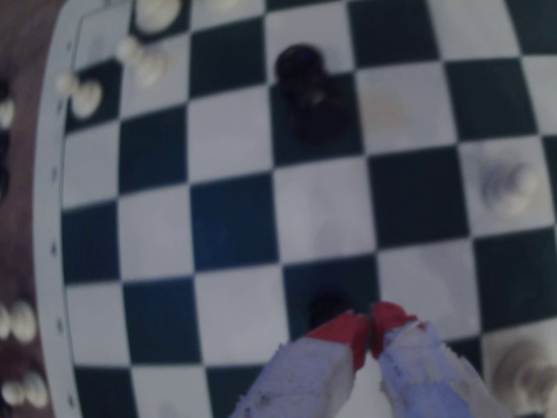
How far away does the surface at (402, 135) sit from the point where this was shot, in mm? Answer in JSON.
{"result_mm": 185}
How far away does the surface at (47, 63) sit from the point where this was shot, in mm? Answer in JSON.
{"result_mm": 238}
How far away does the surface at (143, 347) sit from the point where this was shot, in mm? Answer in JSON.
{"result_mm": 193}
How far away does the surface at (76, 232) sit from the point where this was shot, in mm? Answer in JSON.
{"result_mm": 212}
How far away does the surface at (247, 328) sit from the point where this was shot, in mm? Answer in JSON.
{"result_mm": 184}
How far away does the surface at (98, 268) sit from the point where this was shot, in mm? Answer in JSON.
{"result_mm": 205}
